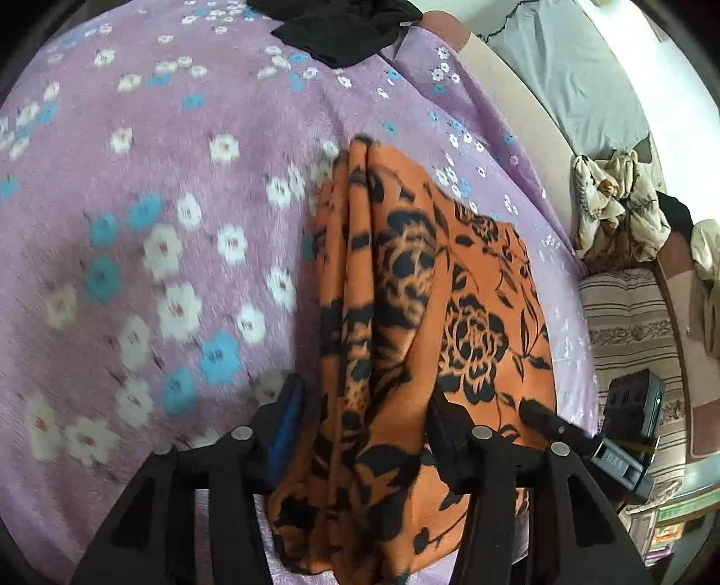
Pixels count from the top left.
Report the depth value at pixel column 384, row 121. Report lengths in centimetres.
27 centimetres
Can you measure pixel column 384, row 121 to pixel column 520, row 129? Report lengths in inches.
14 inches
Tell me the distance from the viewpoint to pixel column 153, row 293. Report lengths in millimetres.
97 millimetres
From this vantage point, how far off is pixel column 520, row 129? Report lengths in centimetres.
41 centimetres
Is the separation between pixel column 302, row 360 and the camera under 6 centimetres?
No
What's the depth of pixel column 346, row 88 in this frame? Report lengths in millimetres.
253 millimetres
